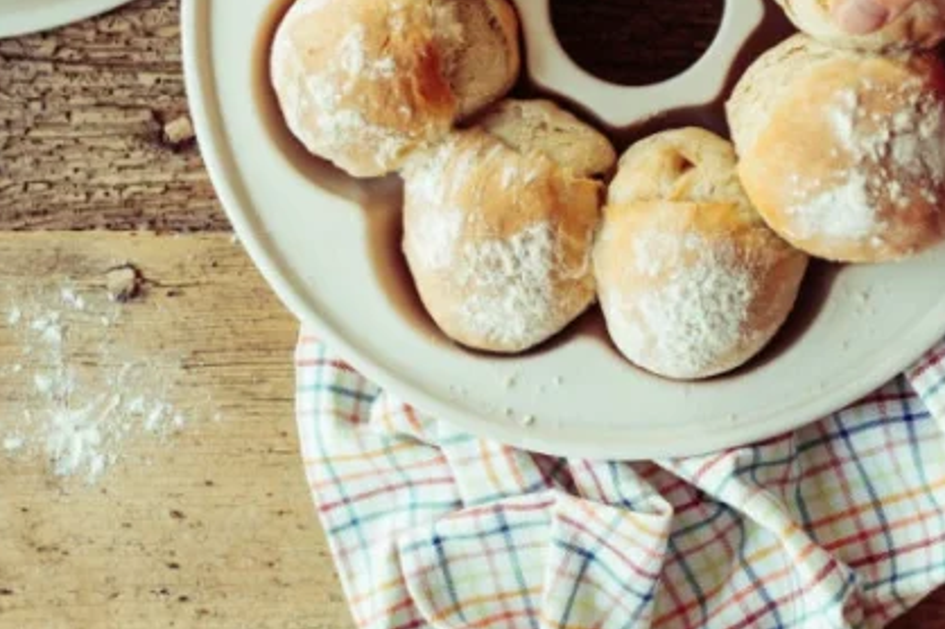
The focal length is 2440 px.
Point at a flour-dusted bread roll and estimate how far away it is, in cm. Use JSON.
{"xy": [690, 259], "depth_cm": 84.2}
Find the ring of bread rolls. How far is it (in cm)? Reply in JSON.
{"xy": [455, 39], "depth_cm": 86.8}
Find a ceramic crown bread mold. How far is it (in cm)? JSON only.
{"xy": [340, 218], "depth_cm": 88.7}
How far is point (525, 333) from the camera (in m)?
0.865
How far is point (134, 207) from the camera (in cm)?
97.0
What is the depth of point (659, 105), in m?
0.901
